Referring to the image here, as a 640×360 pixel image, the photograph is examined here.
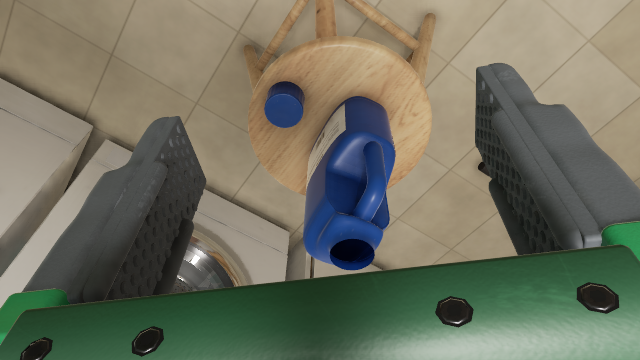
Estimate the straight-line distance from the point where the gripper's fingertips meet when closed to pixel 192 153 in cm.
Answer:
4.8

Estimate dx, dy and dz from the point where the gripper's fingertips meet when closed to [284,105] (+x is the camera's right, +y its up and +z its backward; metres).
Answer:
(-0.054, 0.089, -0.498)

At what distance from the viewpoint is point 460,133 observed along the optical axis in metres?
1.234

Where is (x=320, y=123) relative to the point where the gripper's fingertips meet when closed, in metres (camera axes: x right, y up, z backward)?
(-0.002, 0.072, -0.562)

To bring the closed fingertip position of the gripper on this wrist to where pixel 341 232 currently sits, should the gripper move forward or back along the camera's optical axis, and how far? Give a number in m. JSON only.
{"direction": "forward", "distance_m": 0.370}

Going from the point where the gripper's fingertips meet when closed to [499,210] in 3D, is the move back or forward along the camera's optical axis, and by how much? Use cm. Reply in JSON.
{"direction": "back", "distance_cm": 3.0}

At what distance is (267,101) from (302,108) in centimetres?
5.1

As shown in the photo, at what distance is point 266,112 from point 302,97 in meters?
0.057

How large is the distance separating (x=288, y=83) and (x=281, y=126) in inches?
2.50

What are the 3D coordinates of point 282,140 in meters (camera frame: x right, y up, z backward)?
(-0.060, 0.064, -0.734)

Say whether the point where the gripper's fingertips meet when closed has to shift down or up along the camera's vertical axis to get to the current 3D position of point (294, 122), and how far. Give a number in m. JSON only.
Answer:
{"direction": "up", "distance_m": 0.067}

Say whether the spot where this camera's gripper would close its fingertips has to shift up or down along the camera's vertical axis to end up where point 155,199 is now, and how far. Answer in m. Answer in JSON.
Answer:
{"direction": "down", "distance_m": 0.023}

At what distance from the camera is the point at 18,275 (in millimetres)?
871

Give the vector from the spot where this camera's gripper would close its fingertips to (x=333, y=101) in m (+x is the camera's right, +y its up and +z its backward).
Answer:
(0.017, 0.102, -0.539)

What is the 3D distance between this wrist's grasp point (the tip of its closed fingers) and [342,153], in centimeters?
44.4

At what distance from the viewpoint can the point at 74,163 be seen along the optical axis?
1.256 m

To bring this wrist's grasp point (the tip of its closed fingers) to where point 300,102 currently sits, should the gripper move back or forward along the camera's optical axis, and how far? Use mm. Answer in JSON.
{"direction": "forward", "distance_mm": 496}

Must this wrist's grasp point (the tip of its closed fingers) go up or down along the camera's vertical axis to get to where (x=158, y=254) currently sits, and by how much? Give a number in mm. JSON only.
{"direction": "down", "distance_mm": 37}

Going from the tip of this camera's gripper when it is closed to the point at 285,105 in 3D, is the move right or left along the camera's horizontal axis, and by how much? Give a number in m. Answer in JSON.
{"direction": "left", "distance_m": 0.052}

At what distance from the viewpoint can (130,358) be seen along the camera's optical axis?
0.064 m
